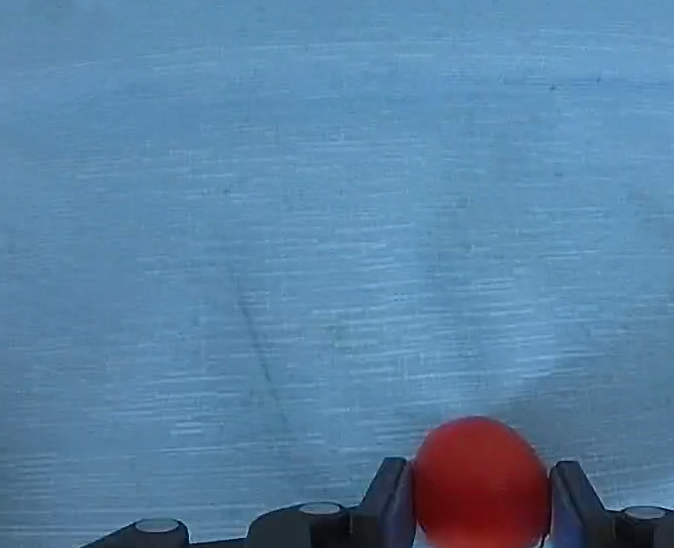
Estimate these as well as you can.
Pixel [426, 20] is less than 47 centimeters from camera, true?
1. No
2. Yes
2. Yes

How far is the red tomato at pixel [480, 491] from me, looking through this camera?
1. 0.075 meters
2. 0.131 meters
2. 0.131 meters

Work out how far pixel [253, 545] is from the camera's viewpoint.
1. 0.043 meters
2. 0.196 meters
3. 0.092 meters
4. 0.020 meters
3. 0.092 meters

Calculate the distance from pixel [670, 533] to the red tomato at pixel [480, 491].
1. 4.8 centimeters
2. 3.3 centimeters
1. 4.8 centimeters

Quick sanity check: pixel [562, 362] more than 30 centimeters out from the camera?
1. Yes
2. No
2. No

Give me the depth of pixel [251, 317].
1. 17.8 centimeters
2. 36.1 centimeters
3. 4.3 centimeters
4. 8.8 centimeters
1. 17.8 centimeters

